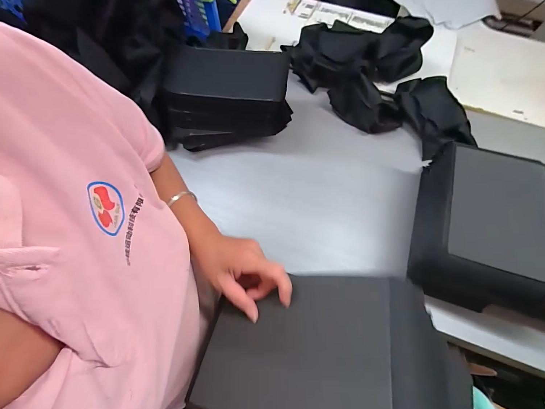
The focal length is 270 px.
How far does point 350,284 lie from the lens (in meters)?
0.314

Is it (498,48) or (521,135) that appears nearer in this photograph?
(521,135)

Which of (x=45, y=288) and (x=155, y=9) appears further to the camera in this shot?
(x=155, y=9)

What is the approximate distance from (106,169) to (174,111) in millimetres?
463

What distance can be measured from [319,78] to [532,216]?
21.93 inches

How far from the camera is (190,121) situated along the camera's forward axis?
646 mm

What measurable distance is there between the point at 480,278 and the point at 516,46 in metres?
0.833

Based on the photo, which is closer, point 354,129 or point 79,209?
point 79,209

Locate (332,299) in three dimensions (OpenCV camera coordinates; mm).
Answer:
(69, 109, 312)

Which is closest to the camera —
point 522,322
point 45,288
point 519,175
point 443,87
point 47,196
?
point 45,288

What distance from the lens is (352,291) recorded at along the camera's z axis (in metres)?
0.308

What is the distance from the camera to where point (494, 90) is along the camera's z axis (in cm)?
78.0

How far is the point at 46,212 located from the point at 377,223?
2.012 feet

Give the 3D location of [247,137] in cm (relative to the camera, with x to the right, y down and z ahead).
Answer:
(-6.5, -17.2, 67.2)

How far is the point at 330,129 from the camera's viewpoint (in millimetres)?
724

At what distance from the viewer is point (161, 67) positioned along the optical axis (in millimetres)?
617

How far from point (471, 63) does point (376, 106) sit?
408 millimetres

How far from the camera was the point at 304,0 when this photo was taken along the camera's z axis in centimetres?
89.1

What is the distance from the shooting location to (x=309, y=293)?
12.92 inches

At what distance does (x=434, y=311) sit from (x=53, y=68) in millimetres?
699

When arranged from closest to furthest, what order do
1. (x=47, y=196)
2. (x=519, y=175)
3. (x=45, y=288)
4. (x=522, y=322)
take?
1. (x=45, y=288)
2. (x=47, y=196)
3. (x=519, y=175)
4. (x=522, y=322)

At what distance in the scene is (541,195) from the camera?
0.473 m

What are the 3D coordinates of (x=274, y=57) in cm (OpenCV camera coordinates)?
(0.4, -34.5, 61.4)
